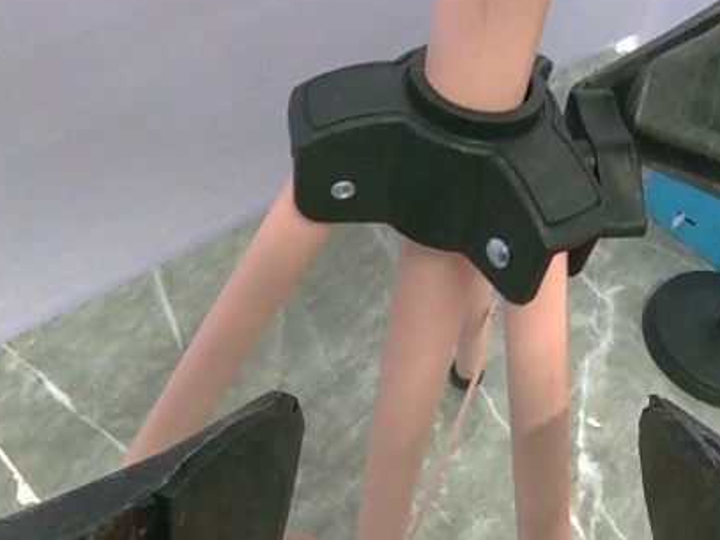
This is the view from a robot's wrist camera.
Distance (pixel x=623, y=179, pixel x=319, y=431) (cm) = 31.1
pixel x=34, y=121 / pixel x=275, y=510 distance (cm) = 32.5
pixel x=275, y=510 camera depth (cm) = 13.5
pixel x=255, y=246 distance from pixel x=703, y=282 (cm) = 42.5
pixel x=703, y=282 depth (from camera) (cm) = 50.6
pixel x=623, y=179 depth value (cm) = 15.2
